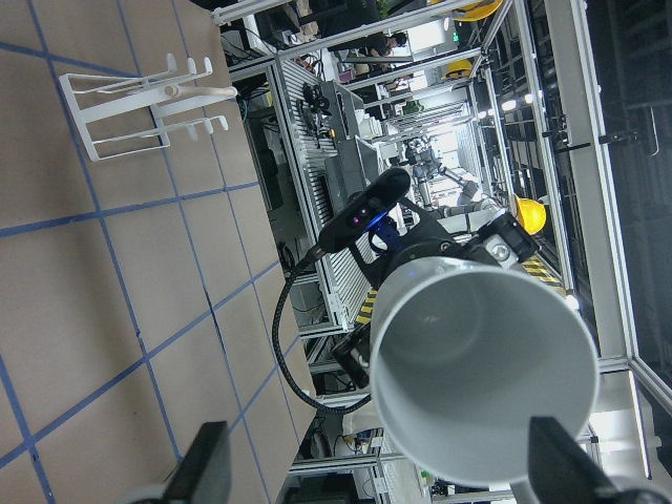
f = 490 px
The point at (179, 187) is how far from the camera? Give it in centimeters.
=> 83.0 centimeters
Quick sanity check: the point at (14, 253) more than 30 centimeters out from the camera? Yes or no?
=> yes
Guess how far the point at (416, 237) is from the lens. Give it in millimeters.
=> 353 millimeters
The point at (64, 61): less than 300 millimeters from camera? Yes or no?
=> no
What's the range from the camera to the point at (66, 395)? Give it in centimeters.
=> 58.1 centimeters
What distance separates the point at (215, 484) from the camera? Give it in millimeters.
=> 129 millimeters
